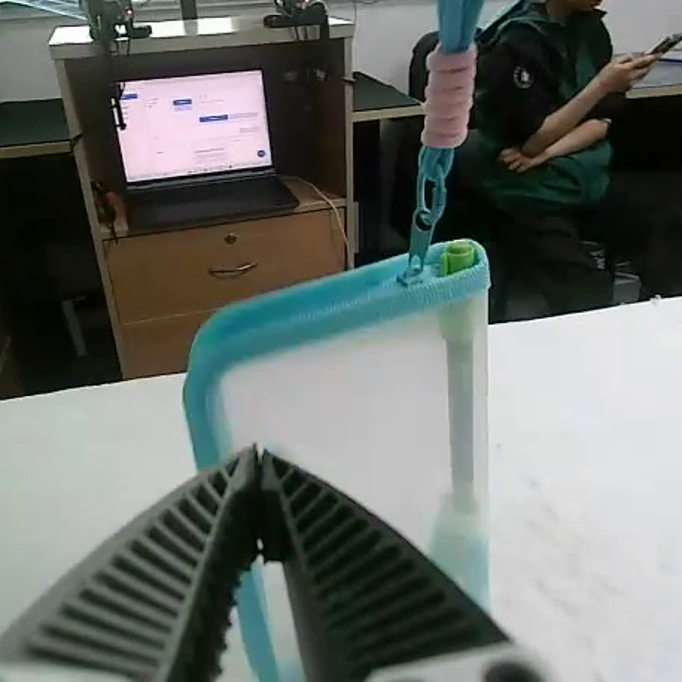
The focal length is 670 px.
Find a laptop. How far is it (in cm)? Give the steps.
Location: (195, 139)
Endpoints: (121, 155), (269, 138)
Span in pixels = sqrt((269 - 121)^2 + (155 - 138)^2) = 149 px
Physical span ≈ 32.2 cm
Depth = focal length * physical span / span in pixels = 670 * 32.2 / 149 = 144.8 cm
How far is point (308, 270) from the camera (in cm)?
143.4
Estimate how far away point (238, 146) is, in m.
1.485
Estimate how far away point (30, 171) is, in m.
1.640
